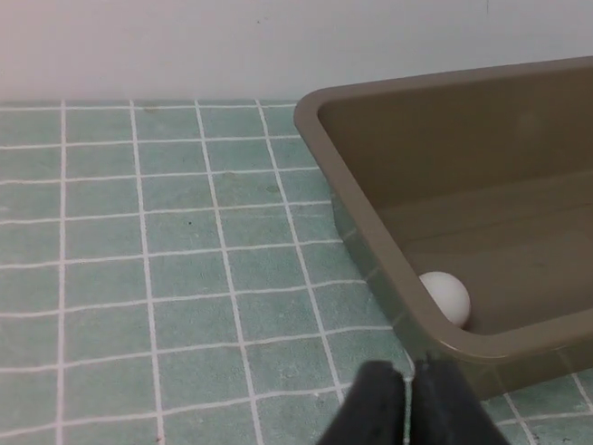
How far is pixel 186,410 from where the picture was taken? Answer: 44.1 centimeters.
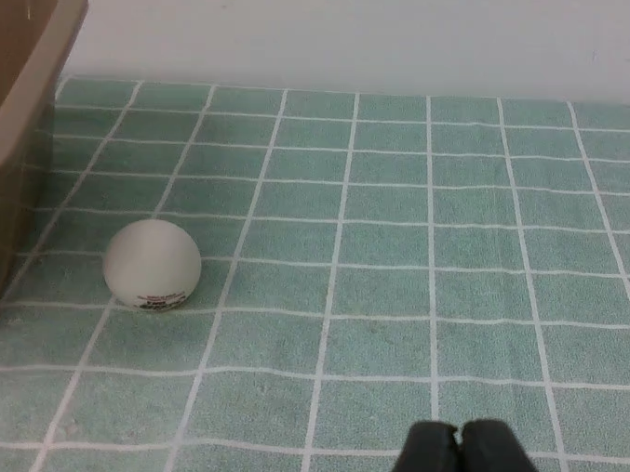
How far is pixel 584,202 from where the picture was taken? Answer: 44.3 centimeters.
